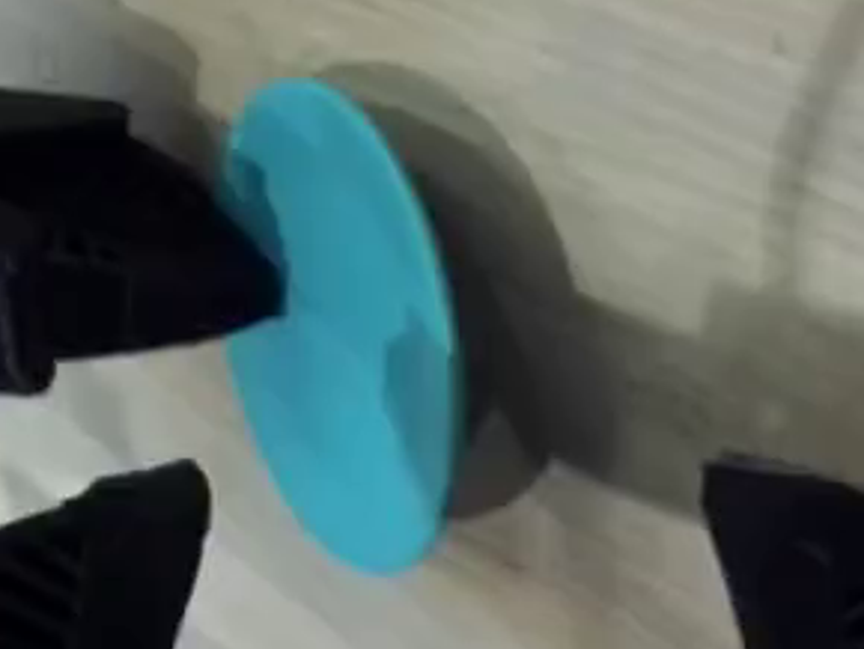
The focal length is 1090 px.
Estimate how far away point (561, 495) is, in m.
0.252
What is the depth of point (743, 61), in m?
0.189
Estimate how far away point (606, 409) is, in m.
0.235
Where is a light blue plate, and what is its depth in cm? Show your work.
Position in the image: (347, 367)
Edges: (294, 82), (384, 574)
Apparent size = √((384 - 294)² + (574 - 82)²) = 500 px
Physical size ≈ 11.4 cm
Distance from the camera = focal length · physical size / apparent size = 1090 · 11.4 / 500 = 24.9 cm
